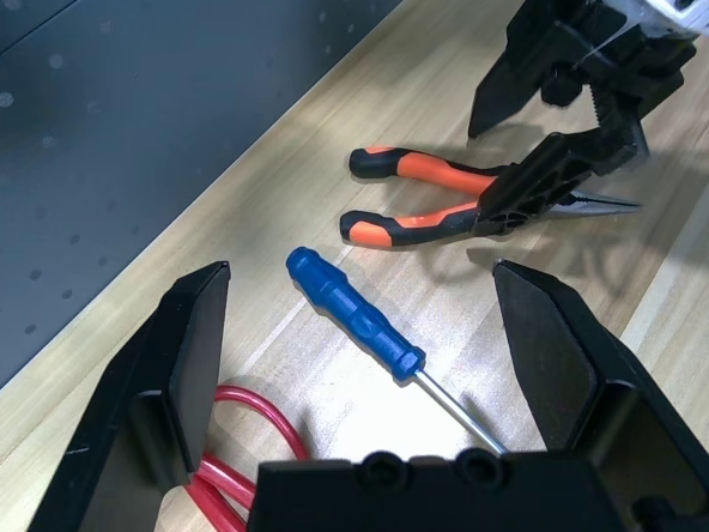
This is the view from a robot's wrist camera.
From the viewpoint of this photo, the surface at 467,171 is 10.5 inches away.
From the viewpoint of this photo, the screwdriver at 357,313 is 9.0 inches away.
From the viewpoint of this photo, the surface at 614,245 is 9.8 inches away.
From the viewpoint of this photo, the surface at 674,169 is 10.4 inches away.
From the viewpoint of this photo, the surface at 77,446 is 2.7 inches away.
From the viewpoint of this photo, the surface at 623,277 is 9.4 inches away.
